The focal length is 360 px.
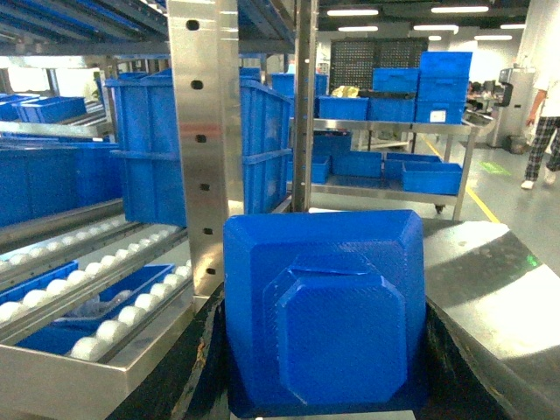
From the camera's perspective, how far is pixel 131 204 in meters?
0.871

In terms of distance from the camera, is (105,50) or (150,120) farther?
(105,50)

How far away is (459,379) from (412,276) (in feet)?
0.070

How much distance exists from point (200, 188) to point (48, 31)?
1.135 metres

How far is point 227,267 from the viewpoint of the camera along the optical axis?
78mm

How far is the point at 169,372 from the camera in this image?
0.064 meters

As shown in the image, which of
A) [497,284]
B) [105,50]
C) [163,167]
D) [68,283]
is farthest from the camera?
[105,50]

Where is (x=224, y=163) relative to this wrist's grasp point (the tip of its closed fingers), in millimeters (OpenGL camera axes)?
(-75, 80, -271)

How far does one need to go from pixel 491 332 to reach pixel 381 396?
0.587 m

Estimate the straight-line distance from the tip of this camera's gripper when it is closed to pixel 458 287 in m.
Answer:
0.669

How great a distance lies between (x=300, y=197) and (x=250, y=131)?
317 millimetres

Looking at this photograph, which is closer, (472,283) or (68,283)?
(68,283)

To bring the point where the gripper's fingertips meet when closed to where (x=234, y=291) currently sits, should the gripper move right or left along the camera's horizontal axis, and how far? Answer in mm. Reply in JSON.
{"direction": "left", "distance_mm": 20}

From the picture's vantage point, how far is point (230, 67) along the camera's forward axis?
0.352 m

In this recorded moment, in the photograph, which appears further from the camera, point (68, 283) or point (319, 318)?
point (68, 283)

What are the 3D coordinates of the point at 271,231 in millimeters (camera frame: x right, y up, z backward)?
(-3, -3, -75)

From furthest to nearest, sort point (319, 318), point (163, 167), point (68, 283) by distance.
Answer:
point (163, 167) > point (68, 283) > point (319, 318)

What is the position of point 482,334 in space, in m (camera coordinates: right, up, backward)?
(0.301, -0.182, -0.550)

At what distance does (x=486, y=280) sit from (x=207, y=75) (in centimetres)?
65.1

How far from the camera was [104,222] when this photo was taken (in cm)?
90.3

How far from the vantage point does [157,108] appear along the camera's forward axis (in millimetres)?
790

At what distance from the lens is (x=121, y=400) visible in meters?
0.326

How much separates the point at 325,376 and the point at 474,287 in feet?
2.326

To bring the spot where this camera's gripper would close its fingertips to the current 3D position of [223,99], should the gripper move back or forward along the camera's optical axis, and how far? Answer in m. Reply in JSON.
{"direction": "forward", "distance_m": 0.246}

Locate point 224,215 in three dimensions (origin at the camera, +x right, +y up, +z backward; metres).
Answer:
(-0.071, 0.002, -0.398)

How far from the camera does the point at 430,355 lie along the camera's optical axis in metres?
0.076

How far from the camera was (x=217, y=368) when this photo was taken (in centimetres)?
7.4
